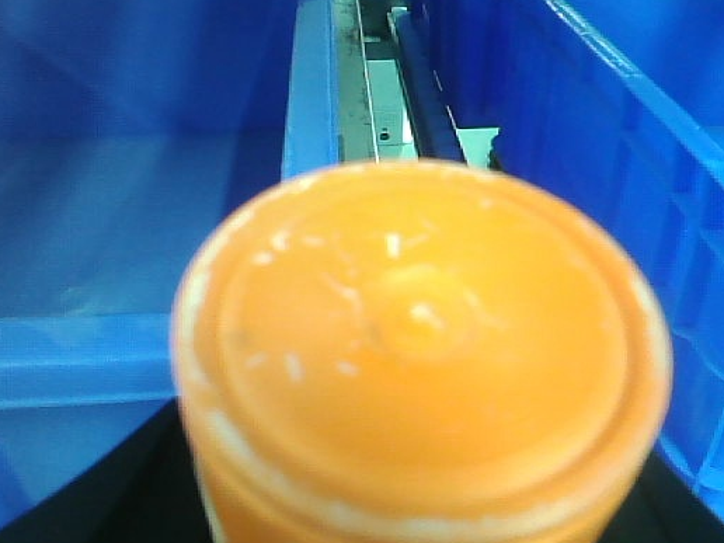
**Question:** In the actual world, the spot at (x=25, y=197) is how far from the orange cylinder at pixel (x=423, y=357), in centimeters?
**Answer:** 52.4 cm

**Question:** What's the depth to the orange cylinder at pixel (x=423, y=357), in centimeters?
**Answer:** 7.3 cm

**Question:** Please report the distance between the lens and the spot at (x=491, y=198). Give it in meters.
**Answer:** 0.089 m

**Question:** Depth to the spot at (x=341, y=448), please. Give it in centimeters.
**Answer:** 6.8 cm

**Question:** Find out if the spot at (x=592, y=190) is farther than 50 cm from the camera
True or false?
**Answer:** false

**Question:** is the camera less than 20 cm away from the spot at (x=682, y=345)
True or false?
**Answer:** false

